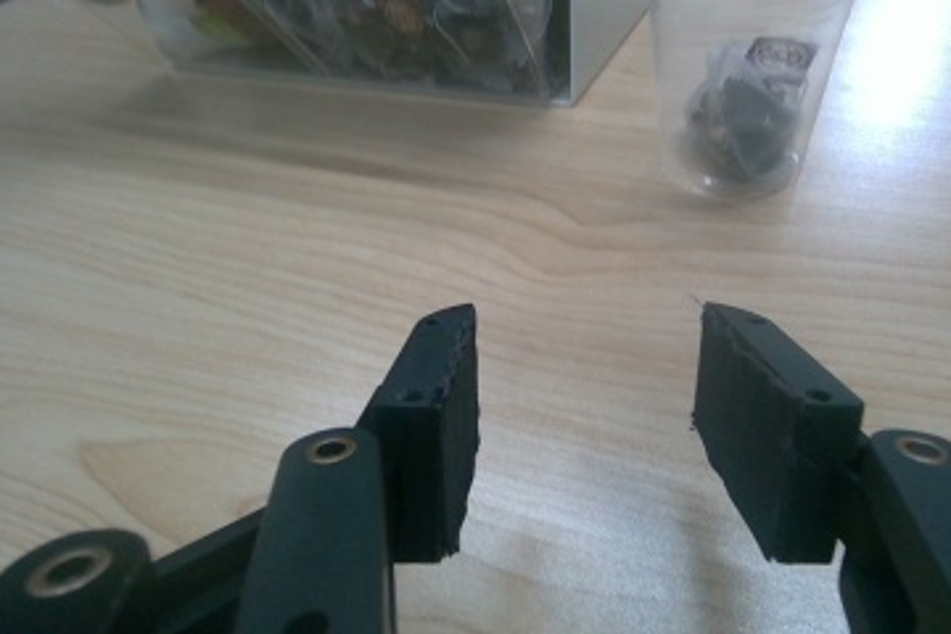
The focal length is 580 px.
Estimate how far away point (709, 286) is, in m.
0.167
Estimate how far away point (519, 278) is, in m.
0.179
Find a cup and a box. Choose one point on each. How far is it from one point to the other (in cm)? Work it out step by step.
Cup: pixel (746, 51), depth ~ 15.7 cm
Box: pixel (519, 51), depth ~ 21.9 cm
Gap in the image plane ~ 7.1 cm
Depth gap = 21.9 - 15.7 = 6.2 cm
Straight-line distance = sqrt(gap in the image plane**2 + depth gap**2) = sqrt(7.1**2 + 6.2**2) = 9.4 cm
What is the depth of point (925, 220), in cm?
17.3
